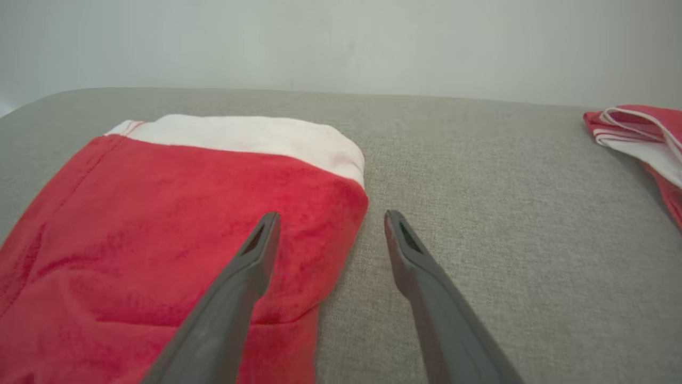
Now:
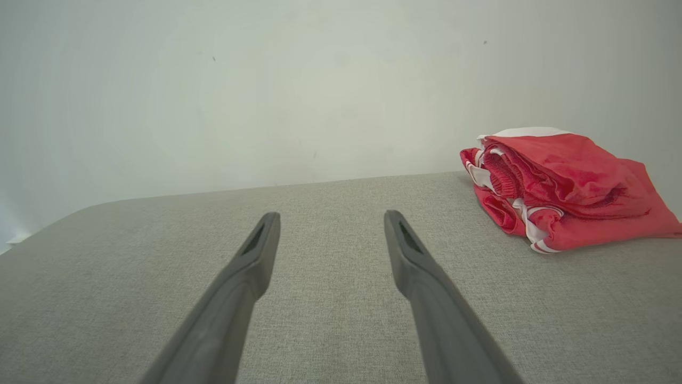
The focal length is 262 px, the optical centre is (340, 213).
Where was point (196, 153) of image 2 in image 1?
[183, 22]
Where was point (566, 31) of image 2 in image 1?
out of view
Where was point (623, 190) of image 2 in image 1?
out of view
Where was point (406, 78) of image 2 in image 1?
out of view
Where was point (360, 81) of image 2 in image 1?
out of view
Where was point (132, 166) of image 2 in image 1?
[107, 40]
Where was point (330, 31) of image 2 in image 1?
out of view
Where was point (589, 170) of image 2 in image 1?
out of view
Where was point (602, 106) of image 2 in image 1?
out of view
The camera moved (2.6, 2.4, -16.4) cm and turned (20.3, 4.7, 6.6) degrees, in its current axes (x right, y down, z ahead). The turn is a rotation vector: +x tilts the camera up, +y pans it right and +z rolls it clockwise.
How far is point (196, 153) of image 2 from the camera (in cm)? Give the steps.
Same point in image 1: (183, 22)
Lens distortion: too large to triangulate
Estimated depth: about 68.1 cm
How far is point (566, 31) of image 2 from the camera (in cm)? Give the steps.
Same point in image 1: out of view, so can't triangulate
Estimated depth: about 47.5 cm
